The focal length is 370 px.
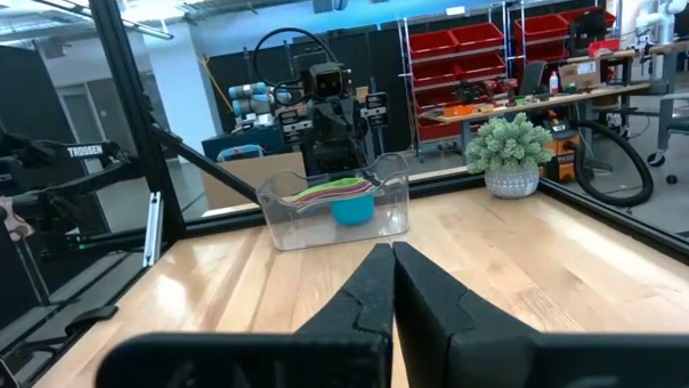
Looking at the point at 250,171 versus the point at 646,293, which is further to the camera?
the point at 250,171

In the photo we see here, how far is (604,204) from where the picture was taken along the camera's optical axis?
53.8cm

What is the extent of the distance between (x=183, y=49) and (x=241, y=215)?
430.7 cm

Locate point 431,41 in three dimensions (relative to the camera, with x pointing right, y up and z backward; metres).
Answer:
(0.849, 1.478, -3.586)

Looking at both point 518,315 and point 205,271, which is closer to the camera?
point 518,315

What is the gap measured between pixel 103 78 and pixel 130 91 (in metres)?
3.860

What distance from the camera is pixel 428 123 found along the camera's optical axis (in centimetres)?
363.3

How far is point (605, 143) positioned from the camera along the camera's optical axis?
3015 mm

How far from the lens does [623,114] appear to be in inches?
118.09

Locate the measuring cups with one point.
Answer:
[349, 200]

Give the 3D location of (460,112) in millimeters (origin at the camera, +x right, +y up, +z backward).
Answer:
(939, 660, -2990)

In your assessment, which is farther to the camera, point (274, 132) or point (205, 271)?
point (274, 132)

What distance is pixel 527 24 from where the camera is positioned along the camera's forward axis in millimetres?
3500

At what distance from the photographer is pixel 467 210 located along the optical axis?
2.119ft

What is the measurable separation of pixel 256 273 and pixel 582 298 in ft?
1.361

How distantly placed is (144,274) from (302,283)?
0.988 feet

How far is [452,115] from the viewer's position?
292.8 centimetres

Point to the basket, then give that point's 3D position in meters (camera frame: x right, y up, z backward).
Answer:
[285, 228], at (-0.093, -0.055, -0.592)

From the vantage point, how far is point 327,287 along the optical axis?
480 millimetres
